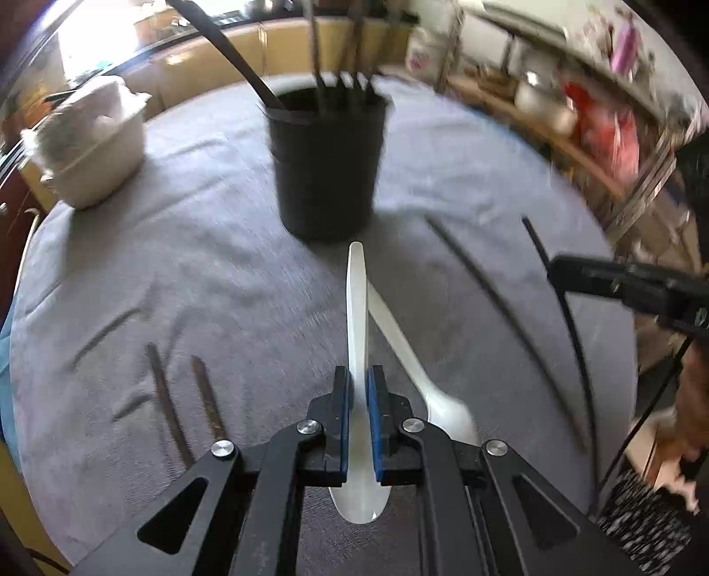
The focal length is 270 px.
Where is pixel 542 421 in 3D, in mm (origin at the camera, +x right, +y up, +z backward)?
(135, -84, -148)

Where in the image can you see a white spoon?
(357,310)

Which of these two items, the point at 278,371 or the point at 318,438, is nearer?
the point at 318,438

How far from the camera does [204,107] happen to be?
344 mm

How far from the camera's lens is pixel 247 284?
7.08 inches

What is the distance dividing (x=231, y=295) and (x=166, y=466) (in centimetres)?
12.6

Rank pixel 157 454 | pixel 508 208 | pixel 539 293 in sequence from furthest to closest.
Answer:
1. pixel 508 208
2. pixel 539 293
3. pixel 157 454

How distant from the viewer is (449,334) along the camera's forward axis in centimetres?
17.5

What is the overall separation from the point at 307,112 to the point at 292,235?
9.6 centimetres

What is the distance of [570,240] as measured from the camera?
241mm

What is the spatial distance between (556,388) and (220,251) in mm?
282

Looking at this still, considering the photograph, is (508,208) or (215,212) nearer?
(215,212)

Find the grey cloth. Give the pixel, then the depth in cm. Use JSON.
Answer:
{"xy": [177, 266], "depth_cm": 18.2}

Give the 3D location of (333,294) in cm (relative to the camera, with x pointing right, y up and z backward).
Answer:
(-1.4, 0.7, -18.1)

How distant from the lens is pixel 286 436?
0.240 feet

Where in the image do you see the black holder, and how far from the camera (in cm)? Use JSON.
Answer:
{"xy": [328, 164], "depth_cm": 13.7}

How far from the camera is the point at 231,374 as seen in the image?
5.92 inches

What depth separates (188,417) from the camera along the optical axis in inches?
5.27

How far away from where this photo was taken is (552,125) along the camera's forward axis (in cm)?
46.6

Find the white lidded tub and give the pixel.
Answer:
(93, 146)

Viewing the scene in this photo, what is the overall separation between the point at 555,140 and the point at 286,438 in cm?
84.1
